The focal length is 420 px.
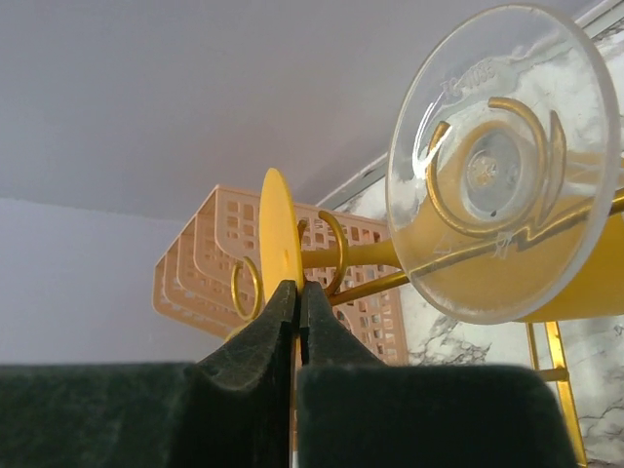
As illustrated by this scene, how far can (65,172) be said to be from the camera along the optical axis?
0.691m

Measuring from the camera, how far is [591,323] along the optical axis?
1.257 ft

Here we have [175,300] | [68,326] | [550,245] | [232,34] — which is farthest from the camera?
[68,326]

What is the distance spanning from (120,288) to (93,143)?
30.5 cm

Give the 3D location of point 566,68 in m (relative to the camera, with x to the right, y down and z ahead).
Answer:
(0.050, -0.032, 0.082)

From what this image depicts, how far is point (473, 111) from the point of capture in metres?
0.100

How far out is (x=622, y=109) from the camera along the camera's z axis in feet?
1.278

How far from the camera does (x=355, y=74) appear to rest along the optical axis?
518 mm

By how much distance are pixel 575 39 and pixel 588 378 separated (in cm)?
39.7

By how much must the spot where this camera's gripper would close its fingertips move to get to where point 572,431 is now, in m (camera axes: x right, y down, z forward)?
(0.217, 0.143, 0.190)

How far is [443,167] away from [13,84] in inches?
22.26

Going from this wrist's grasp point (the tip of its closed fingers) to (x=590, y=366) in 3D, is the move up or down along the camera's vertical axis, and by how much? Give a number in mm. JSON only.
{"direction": "down", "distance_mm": 101}

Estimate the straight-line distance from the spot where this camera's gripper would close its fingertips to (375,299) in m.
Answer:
0.451

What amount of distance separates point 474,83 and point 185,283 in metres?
0.572

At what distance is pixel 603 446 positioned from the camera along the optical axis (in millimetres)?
358

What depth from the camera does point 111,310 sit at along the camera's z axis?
787mm

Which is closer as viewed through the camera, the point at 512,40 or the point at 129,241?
the point at 512,40

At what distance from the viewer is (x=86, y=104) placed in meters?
0.537

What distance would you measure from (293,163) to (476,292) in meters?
0.631

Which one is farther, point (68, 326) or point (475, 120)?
point (68, 326)

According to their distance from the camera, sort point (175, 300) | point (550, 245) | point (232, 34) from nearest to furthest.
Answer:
1. point (550, 245)
2. point (232, 34)
3. point (175, 300)

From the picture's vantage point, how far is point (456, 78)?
0.334ft

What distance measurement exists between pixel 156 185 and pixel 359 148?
363mm

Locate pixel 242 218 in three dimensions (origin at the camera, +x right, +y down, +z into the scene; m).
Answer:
(-0.084, -0.018, 0.515)

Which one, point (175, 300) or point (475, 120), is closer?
point (475, 120)

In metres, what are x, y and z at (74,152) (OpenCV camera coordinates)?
(-0.357, -0.122, 0.638)

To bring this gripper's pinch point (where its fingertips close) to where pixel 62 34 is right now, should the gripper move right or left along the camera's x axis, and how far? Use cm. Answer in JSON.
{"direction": "left", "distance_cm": 25.1}
